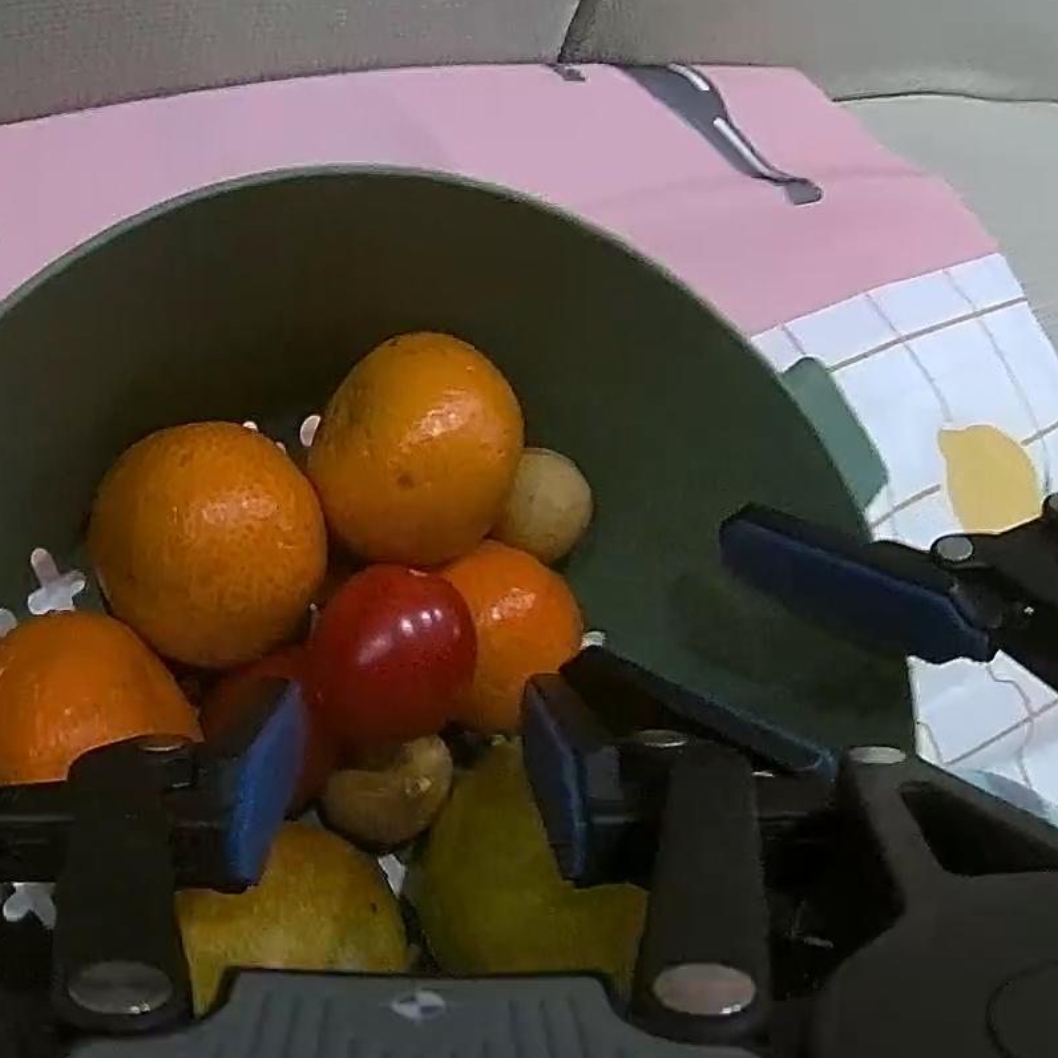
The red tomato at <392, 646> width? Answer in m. Looks like 0.03 meters.
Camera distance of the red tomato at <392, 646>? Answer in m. Around 0.16 meters.
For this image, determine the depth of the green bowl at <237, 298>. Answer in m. Somewhere near 0.16 meters.
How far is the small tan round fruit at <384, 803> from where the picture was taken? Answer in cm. 17 centimeters.
